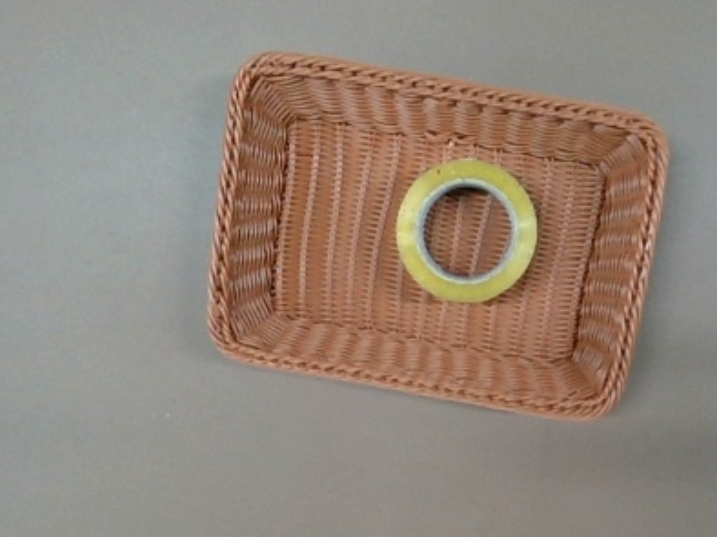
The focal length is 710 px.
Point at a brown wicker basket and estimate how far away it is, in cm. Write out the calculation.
Location: (332, 137)
Edges: (219, 198), (647, 274)
Size in pixels = √((647 - 219)² + (274 - 198)²) = 435 px
True size ≈ 34.5 cm
Depth = focal length × true size / size in pixels = 710 × 34.5 / 435 = 56.3 cm
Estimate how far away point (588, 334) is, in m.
0.609
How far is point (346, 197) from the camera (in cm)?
61.2
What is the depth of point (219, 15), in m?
0.593
